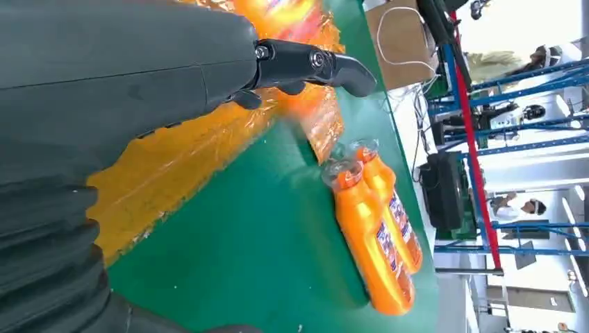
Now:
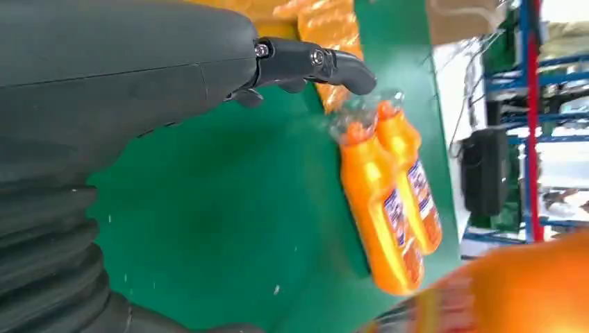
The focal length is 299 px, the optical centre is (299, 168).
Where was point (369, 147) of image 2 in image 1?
[359, 189]
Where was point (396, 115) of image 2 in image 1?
[374, 158]
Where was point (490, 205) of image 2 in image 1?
[452, 221]
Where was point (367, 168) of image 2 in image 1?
[359, 207]
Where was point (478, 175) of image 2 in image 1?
[438, 195]
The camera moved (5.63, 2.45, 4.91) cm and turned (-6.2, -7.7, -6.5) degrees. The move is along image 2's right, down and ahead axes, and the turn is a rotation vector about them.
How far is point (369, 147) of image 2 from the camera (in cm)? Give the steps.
Match in image 1: (359, 189)
Lens distortion: small
Corrected for the turn = (359, 189) rotated by (6.2, 7.7, 6.5) degrees = (401, 166)
Parallax in x = 401 - 369 = 32 px
Pixels from centre = 401 - 299 = 102 px
Depth = (focal length * move right - pixels from centre * move ahead) / parallax = (299 * 5.63 - 102 * 4.91) / 32 = (1683.37 - 500.82) / 32 = 1182.55 / 32 = 37.0 cm
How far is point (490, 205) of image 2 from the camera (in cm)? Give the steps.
Match in image 1: (452, 221)
Lens distortion: small
Corrected for the turn = (452, 221) rotated by (6.2, 7.7, 6.5) degrees = (498, 211)
Parallax in x = 498 - 490 = 8 px, too small to triangulate
Depth ~ 92.8 cm
